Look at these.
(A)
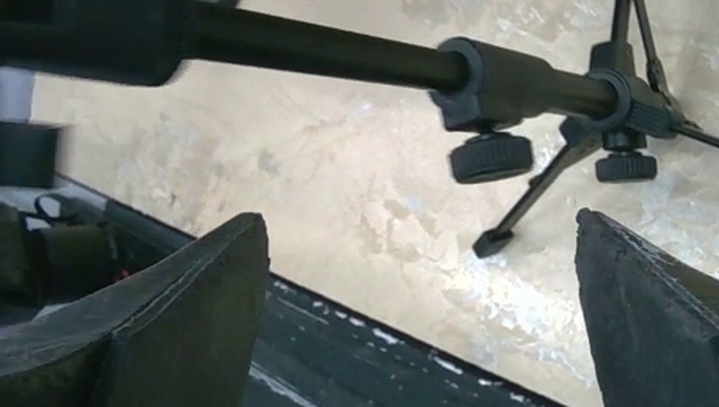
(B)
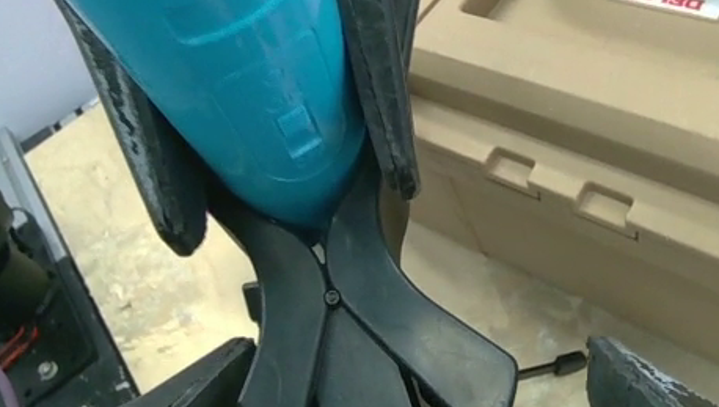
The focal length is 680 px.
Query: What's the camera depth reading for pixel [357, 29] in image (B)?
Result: 10.1 centimeters.
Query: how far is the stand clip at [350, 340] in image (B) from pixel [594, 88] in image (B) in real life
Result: 19.6 centimeters.
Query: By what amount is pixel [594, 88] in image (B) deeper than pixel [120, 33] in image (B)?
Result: 18.8 centimeters.
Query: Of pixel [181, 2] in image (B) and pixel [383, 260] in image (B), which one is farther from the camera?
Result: Pixel [383, 260] in image (B).
